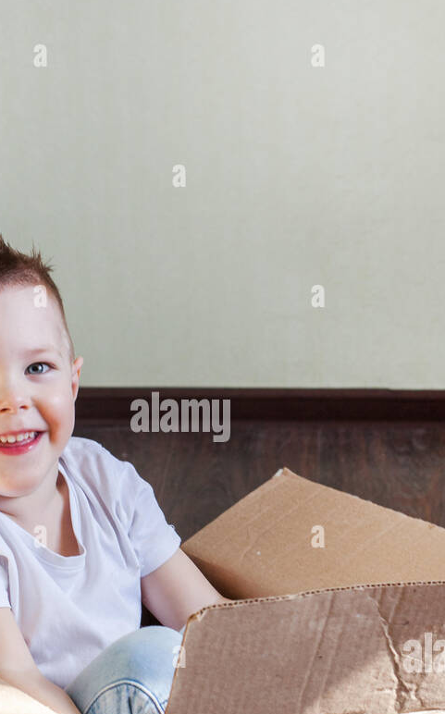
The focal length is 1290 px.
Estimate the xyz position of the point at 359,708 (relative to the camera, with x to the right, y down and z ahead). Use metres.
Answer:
(0.09, 0.24, 0.88)

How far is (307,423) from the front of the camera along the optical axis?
7.92 ft

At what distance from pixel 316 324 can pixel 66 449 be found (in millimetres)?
1178

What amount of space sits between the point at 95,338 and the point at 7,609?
1365mm

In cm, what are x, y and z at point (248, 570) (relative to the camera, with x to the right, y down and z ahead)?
(2, 20, 122)

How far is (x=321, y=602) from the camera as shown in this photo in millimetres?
788

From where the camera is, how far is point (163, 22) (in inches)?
89.4

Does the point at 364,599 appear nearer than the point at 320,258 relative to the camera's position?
Yes

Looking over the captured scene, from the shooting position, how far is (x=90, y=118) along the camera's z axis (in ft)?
7.57

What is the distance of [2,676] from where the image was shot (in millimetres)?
1011

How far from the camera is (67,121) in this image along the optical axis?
2309 millimetres

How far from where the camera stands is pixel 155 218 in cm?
234

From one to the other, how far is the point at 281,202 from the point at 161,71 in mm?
310

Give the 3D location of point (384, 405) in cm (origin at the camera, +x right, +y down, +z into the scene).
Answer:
(30, 9, 240)

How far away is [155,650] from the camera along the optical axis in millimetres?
1021

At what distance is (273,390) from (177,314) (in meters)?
0.23

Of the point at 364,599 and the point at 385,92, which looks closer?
the point at 364,599

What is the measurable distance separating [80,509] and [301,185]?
1.24m

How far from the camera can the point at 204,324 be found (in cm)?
239

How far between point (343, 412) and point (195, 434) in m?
0.28
